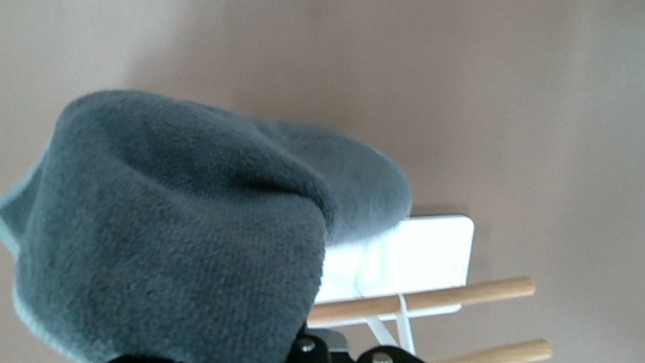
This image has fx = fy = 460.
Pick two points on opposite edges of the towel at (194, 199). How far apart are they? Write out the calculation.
Real size ≈ 7.0 cm
Opposite edges: (149, 355), (221, 109)
Size in the image = √((221 − 149)² + (355 − 109)²) = 256 px
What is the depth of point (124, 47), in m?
0.34
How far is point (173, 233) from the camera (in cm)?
11.1
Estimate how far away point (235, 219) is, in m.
0.12
